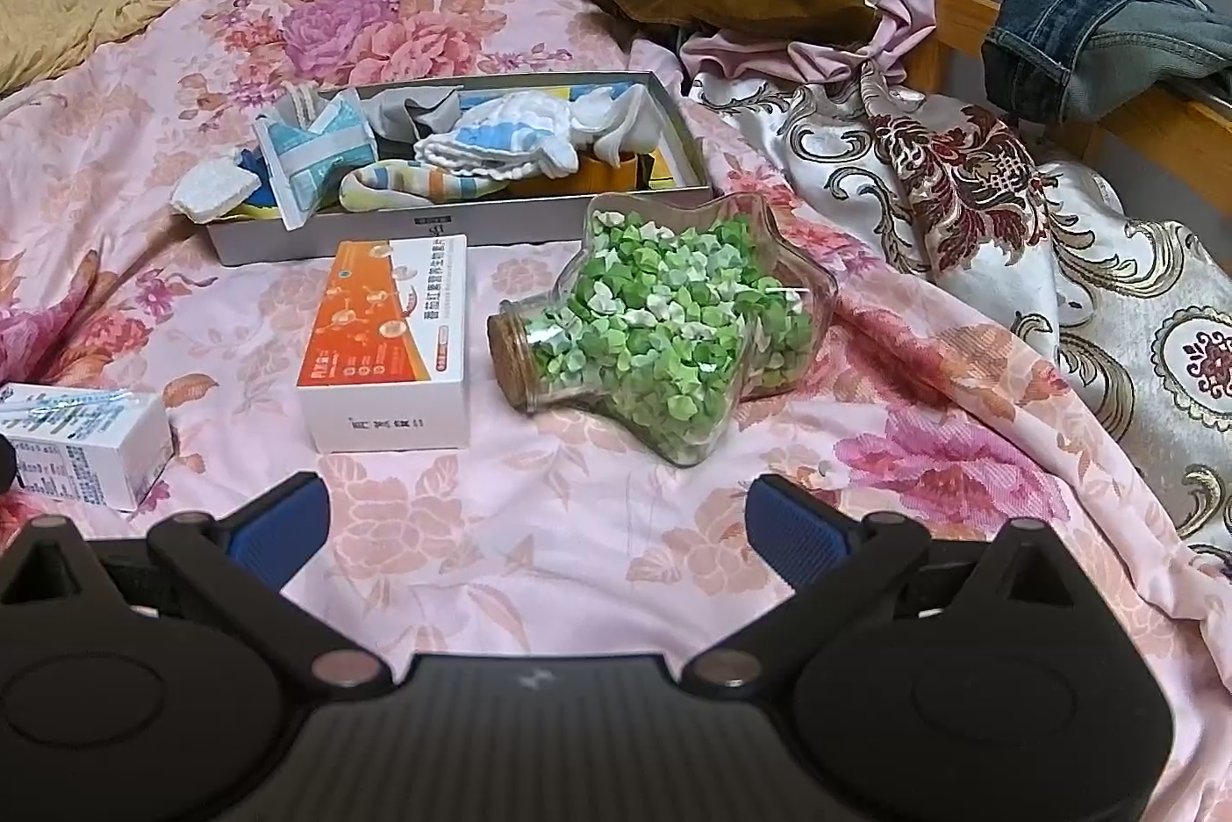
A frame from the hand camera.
Between the blue-white pouch and the orange-white box, the one that lies farther from the camera is the blue-white pouch.
To grasp the orange-white box, the gripper must open about 3 inches.
The nearer to the camera, of the small white carton and the striped sock, is the small white carton.
In camera coordinates, the white-and-blue cloth has a depth of 16 inches.
